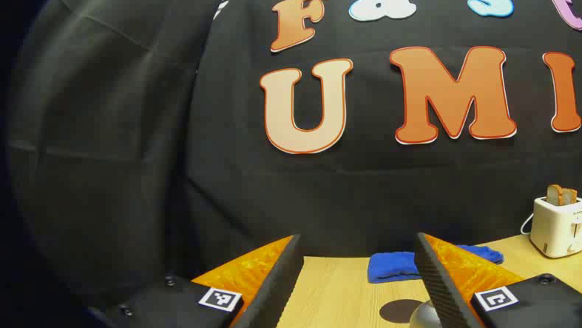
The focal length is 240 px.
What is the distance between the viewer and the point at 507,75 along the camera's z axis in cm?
41.9

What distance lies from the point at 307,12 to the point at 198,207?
2.894ft

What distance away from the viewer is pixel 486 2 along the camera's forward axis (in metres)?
0.40

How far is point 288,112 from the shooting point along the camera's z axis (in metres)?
0.69

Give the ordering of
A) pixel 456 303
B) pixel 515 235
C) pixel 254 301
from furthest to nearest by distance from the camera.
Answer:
pixel 515 235
pixel 254 301
pixel 456 303

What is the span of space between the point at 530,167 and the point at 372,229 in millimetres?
519

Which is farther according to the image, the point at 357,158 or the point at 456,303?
the point at 357,158

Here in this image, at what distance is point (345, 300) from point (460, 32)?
87.6cm

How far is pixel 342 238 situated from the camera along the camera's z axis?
2.152 ft

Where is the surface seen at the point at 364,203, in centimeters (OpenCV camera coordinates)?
(19.5, 12.5, 61.7)

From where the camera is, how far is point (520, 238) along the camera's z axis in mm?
444

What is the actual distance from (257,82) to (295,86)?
14.3cm

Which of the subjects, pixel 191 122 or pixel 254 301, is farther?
pixel 191 122

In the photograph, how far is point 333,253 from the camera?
67.3 centimetres

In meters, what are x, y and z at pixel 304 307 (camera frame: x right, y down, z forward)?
(0.002, 0.342, 0.414)

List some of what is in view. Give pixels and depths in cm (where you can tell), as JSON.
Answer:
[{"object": "white toaster", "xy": [561, 225]}, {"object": "folded blue cloth", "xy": [398, 265], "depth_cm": 50.3}, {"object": "dark round coaster", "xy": [401, 310], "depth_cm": 34.1}]

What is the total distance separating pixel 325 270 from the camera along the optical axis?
0.60 meters

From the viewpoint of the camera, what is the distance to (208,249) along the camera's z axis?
2.697ft
